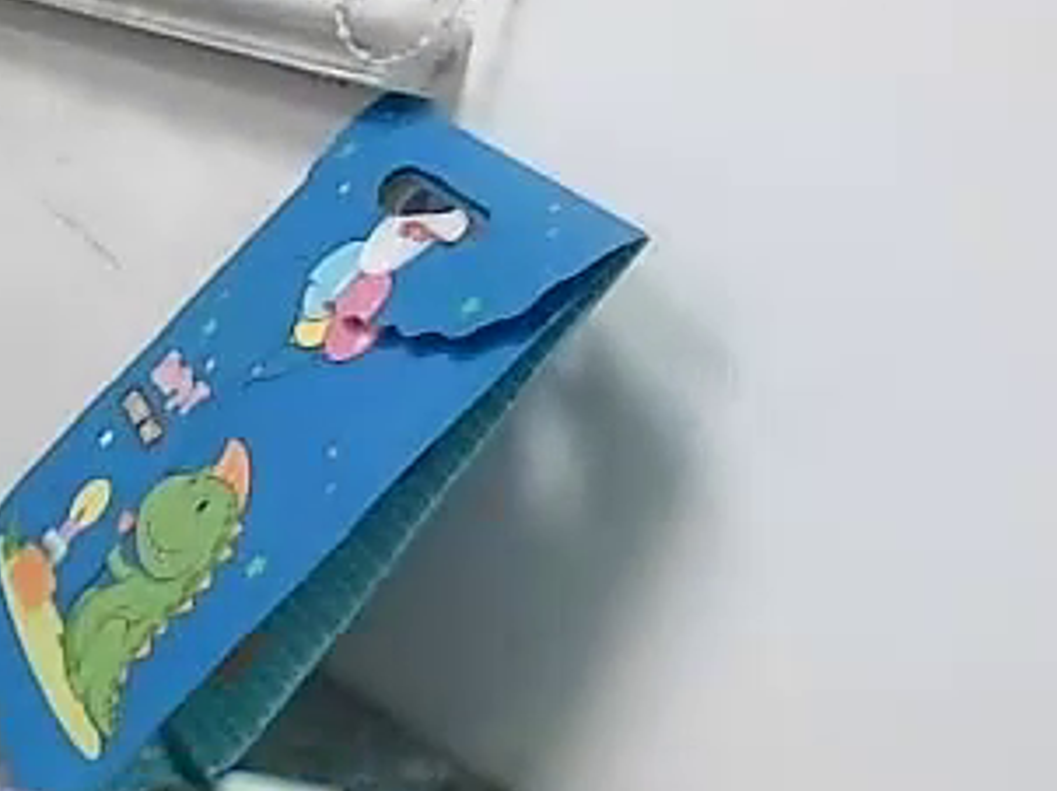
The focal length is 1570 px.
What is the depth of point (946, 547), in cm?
47.6
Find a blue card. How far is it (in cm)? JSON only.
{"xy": [264, 467], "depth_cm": 48.9}
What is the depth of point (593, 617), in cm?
57.2
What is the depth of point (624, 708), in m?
0.564
